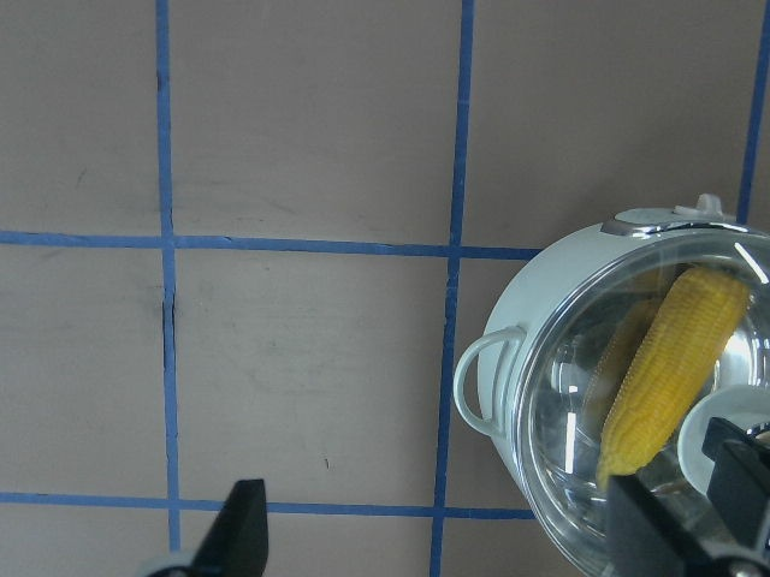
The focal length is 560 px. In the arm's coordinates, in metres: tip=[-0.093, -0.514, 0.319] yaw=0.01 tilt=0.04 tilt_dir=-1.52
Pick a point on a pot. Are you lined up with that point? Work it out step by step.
Pot: pixel (481, 384)
Where the gripper would land: (402, 302)
Error right in the picture ~ 0.058 m
Error up in the picture ~ -0.050 m
Picture right, in the arm's axes = (cos(yaw), sin(yaw)) = (cos(0.01), sin(0.01)) = (1.000, 0.010)
Picture up, in the arm's axes = (-sin(yaw), cos(yaw)) = (-0.010, 1.000)
Move = error right * picture right + error up * picture up = 0.058 * (1.000, 0.010) + (-0.050) * (-0.010, 1.000) = (0.059, -0.049) m
New position = tip + move = (-0.093, -0.514) + (0.059, -0.049) = (-0.034, -0.563) m
Length of the move = sqrt(0.059**2 + (-0.049)**2) = 0.077 m
Lined up (within 0.02 m)? 0.077 >= 0.02, so no
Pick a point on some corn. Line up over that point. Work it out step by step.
Corn: pixel (674, 361)
Where the gripper would land: (402, 302)
Error right in the picture ~ 0.189 m
Error up in the picture ~ -0.029 m
Picture right, in the arm's axes = (cos(yaw), sin(yaw)) = (cos(0.01), sin(0.01)) = (1.000, 0.010)
Picture up, in the arm's axes = (-sin(yaw), cos(yaw)) = (-0.010, 1.000)
Move = error right * picture right + error up * picture up = 0.189 * (1.000, 0.010) + (-0.029) * (-0.010, 1.000) = (0.189, -0.027) m
New position = tip + move = (-0.093, -0.514) + (0.189, -0.027) = (0.096, -0.541) m
Length of the move = sqrt(0.189**2 + (-0.027)**2) = 0.191 m
Lined up to begin with (within 0.02 m)? 0.191 >= 0.02, so no
